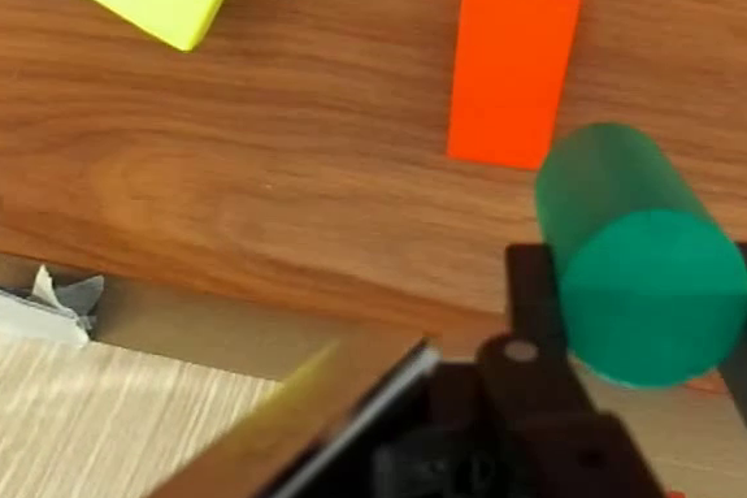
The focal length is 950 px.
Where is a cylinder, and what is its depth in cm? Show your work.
Position in the image: (654, 298)
Endpoints: (555, 274), (726, 233)
Apparent span = √((726 − 555)² + (274 − 233)²) = 176 px
Actual span ≈ 2.7 cm
Distance = focal length × actual span / apparent span = 950 × 2.7 / 176 = 14.6 cm
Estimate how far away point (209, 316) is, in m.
0.33
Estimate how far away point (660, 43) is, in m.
0.27
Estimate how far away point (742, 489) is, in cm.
32.6
